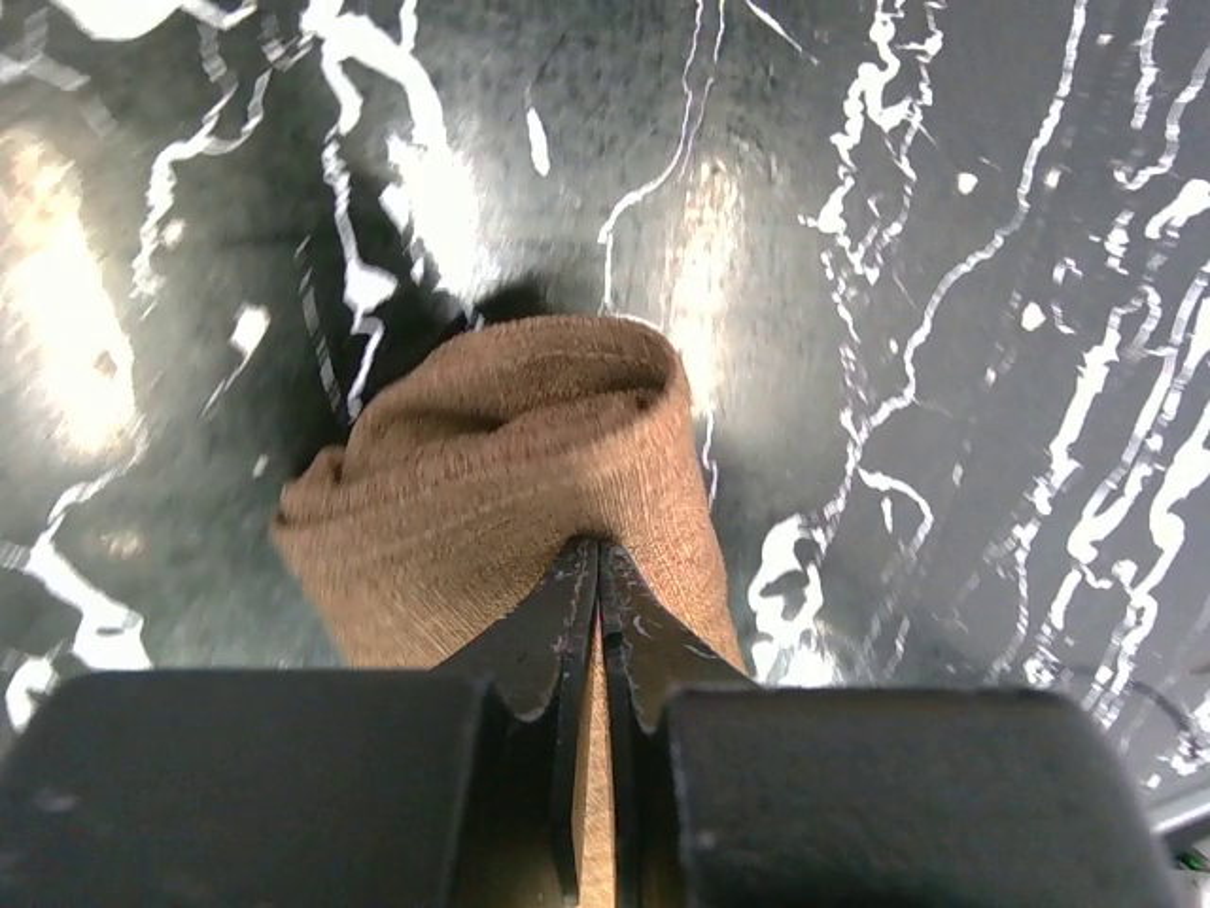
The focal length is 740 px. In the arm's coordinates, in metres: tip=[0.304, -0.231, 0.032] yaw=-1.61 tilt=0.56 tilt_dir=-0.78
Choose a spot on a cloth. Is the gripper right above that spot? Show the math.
Cloth: pixel (539, 434)
Where the gripper would land: (564, 509)
Gap right in the image ~ -0.012 m
Gap up in the image ~ 0.029 m
Image right, in the arm's axes = (cos(yaw), sin(yaw)) = (cos(-1.61), sin(-1.61)) = (-0.039, -0.999)
Image up, in the arm's axes = (-sin(yaw), cos(yaw)) = (0.999, -0.039)
Move = gap right * image right + gap up * image up = -0.012 * (-0.039, -0.999) + 0.029 * (0.999, -0.039) = (0.029, 0.011) m
Target = tip + move = (0.304, -0.231) + (0.029, 0.011) = (0.333, -0.220) m
Distance to move = sqrt(0.029**2 + 0.011**2) = 0.031 m
Lined up (within 0.02 m)? 0.031 >= 0.02, so no
